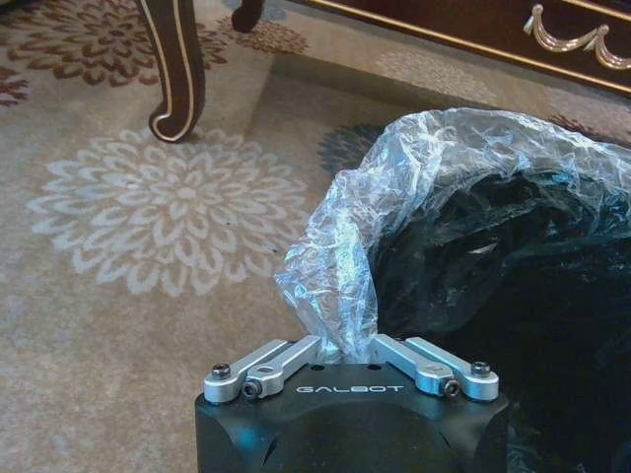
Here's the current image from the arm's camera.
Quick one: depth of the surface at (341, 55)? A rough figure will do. 134 cm
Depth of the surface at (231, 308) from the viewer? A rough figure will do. 55 cm
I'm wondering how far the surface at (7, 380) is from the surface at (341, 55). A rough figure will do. 129 cm
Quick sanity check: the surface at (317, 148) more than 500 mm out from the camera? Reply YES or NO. YES
